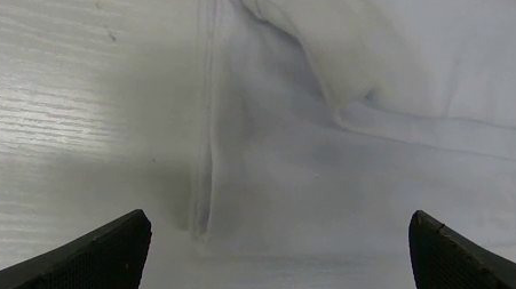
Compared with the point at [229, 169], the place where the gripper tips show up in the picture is lower.
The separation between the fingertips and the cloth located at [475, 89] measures 5.7 inches.
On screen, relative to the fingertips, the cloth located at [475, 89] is higher.
